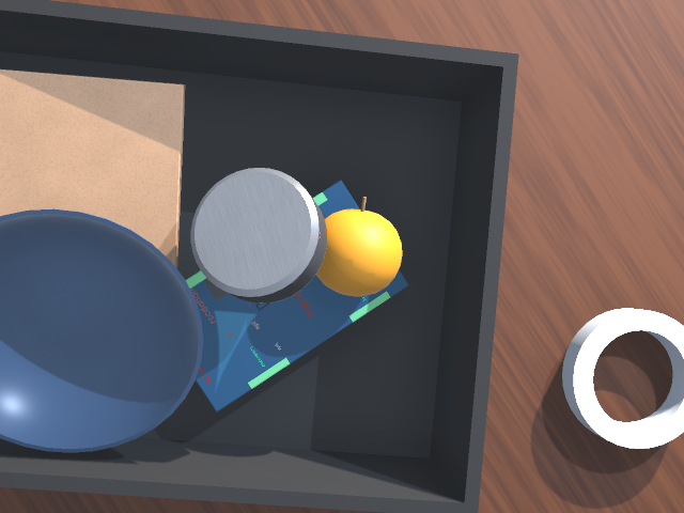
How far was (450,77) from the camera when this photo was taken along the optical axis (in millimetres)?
566

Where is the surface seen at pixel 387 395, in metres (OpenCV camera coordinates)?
(0.035, 0.109, 0.636)

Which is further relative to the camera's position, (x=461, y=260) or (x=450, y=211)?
(x=450, y=211)

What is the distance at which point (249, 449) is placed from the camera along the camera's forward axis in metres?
0.614

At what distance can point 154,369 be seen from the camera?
54.9cm

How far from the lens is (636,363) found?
655mm

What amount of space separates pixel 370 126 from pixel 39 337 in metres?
0.288

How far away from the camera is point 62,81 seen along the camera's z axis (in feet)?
1.705

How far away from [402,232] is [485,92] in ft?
0.427

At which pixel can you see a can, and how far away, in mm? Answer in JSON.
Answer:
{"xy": [259, 235], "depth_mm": 515}

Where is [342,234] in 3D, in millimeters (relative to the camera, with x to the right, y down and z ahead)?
(0, -14, 537)

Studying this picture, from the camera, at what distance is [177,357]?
53.7 cm

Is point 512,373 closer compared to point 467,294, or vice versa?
point 467,294

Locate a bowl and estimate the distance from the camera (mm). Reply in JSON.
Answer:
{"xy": [90, 332], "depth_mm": 550}

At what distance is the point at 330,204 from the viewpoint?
59.5 centimetres

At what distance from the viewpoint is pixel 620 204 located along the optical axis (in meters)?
0.654

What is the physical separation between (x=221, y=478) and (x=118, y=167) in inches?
8.43

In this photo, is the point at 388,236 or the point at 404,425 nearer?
the point at 388,236

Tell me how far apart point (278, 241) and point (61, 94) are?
0.553 feet
